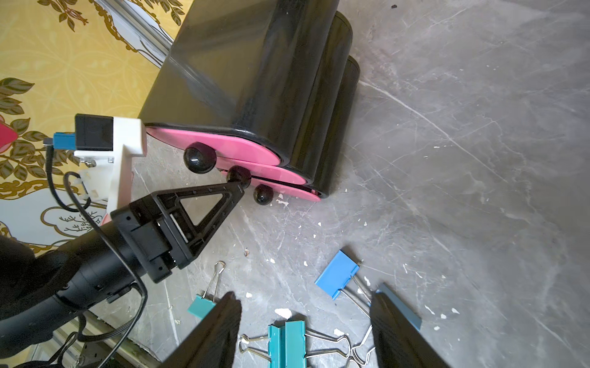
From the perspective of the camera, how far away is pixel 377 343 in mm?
84

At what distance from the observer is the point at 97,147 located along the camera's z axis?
0.598ft

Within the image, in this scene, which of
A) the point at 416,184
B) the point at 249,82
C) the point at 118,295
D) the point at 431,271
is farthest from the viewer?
the point at 416,184

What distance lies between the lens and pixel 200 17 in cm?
23.2

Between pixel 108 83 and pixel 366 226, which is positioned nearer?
pixel 366 226

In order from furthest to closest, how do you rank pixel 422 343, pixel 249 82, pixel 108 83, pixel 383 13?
pixel 108 83 → pixel 383 13 → pixel 249 82 → pixel 422 343

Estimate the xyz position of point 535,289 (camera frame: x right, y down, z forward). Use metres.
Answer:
(0.228, 0.095, 0.201)

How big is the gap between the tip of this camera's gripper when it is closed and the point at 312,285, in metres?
0.20

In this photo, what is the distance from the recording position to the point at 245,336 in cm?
29.5

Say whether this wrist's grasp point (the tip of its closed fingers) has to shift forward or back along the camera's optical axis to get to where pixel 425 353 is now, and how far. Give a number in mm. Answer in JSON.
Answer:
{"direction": "back", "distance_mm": 34}

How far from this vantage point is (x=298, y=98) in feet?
0.59

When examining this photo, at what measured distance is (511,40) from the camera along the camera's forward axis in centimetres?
27.8

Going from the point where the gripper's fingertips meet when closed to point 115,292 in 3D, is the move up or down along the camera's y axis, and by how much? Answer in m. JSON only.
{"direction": "down", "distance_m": 0.041}

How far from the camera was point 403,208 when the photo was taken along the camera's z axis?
0.27 m

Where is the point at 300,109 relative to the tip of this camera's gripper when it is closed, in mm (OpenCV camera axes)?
(-1, -113, 89)

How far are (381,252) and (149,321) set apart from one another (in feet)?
1.37

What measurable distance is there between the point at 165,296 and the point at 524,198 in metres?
0.54

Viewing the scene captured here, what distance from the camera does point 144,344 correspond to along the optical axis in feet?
1.18

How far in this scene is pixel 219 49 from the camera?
0.20 m

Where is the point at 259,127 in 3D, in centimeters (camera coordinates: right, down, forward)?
(-3.2, -4.2, 16.0)

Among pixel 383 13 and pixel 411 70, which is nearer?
pixel 411 70

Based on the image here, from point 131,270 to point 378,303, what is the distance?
0.673 feet

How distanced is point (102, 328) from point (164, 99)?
0.48 meters

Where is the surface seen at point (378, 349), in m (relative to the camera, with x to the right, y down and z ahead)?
(0.031, 0.062, 0.083)

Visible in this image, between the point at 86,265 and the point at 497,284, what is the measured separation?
385 mm

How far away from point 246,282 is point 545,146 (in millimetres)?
411

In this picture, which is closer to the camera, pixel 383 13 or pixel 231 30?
pixel 231 30
